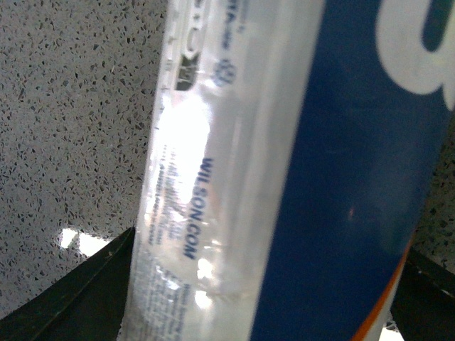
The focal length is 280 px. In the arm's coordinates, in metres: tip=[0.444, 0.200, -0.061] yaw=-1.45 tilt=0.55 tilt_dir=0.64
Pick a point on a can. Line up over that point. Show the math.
Can: pixel (274, 83)
Spot straight below the gripper: (249, 237)
Gap right in the picture ≈ 0.013 m
Gap up in the picture ≈ 0.041 m
Picture right, in the arm's axes = (cos(yaw), sin(yaw)) = (cos(-1.45), sin(-1.45)) = (0.121, -0.993)
Picture up, in the arm's axes = (-sin(yaw), cos(yaw)) = (0.993, 0.121)
Move = gap right * picture right + gap up * picture up = 0.013 * (0.121, -0.993) + 0.041 * (0.993, 0.121) = (0.042, -0.008) m
Goal = tip + move = (0.444, 0.200) + (0.042, -0.008) = (0.486, 0.192) m
Length of the move = sqrt(0.042^2 + (-0.008)^2) = 0.043 m
Already lined up (within 0.02 m)? 0.043 >= 0.02, so no
